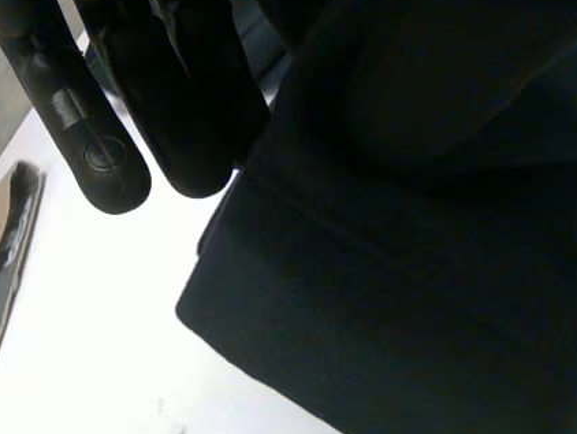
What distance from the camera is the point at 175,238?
0.31 metres

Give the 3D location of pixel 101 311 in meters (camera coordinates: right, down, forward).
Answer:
(-0.116, 0.059, 0.328)

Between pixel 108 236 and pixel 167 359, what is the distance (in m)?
0.13

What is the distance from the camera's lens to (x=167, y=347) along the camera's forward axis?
0.888ft

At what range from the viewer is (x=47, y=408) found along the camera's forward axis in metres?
0.32

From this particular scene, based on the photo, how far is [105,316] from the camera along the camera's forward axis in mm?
322

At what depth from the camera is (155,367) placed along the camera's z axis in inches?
10.62

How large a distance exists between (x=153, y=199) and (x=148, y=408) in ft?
0.47

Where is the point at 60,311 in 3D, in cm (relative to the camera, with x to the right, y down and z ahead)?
(-15.7, 6.5, 36.3)

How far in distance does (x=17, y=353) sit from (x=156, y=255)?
0.492ft

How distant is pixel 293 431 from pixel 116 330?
0.487 feet

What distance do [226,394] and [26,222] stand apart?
0.32 metres

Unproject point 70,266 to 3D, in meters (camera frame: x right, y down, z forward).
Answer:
(-0.159, 0.036, 0.384)

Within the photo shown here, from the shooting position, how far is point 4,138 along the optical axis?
69.3cm

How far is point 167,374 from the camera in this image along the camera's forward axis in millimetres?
261

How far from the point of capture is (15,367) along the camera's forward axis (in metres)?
0.37

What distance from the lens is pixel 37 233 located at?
45.3cm
